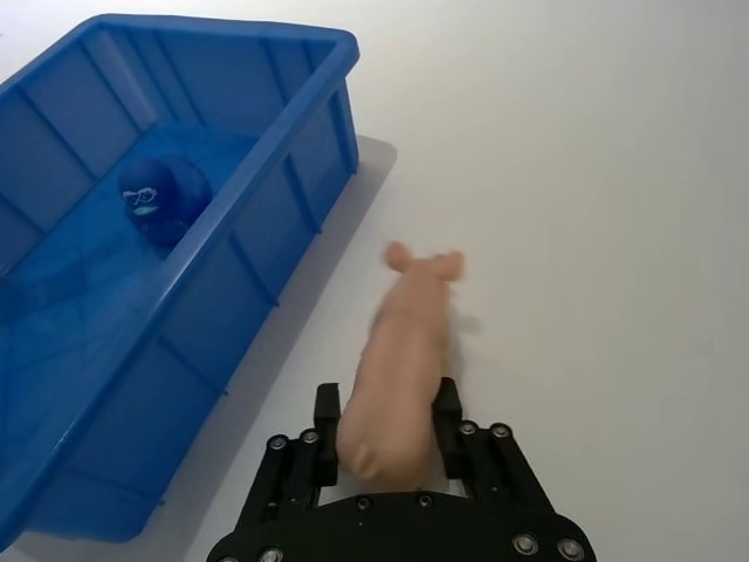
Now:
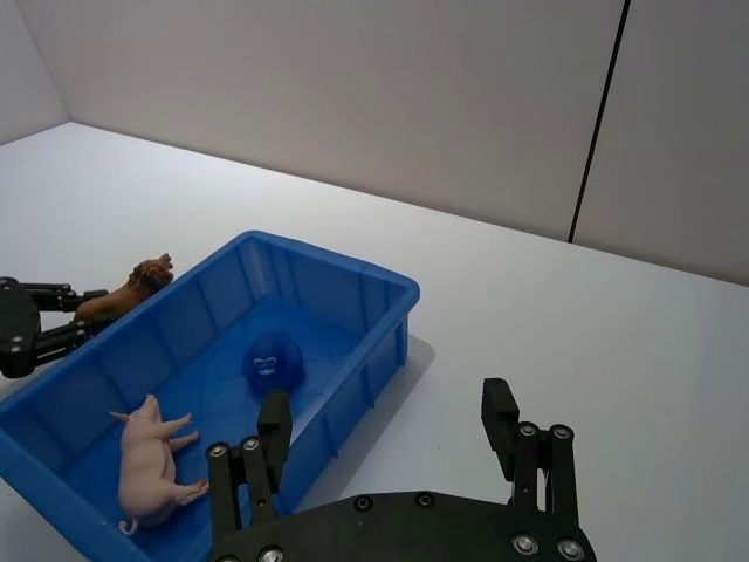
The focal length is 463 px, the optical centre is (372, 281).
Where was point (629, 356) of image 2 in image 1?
[662, 111]
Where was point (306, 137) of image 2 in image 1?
out of view
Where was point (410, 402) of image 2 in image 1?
[370, 218]
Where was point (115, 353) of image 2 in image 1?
out of view
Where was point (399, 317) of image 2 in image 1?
[330, 84]
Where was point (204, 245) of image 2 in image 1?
hidden
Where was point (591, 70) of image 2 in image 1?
out of view
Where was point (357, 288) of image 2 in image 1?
[268, 70]
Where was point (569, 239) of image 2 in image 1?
out of view
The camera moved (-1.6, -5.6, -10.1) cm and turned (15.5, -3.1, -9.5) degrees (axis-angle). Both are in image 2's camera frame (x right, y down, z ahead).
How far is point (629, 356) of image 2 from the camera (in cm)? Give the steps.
In image 1: (662, 111)
Lens distortion: small
With the camera's turn undone = (662, 111) rotated by (-15.5, 3.1, 9.5) degrees = (697, 290)
Parallax in x = 697 - 629 = 68 px
Pixels from centre = 697 - 372 = 325 px
Depth = (focal length * move right - pixels from centre * move ahead) / parallax = (463 * (-1.6) - 325 * (-10.1)) / 68 = (-740.8 - (-3282.5)) / 68 = 2541.7 / 68 = 37.4 cm
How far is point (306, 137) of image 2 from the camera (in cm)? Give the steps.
In image 1: out of view, so can't triangulate
Depth ≈ 61.8 cm
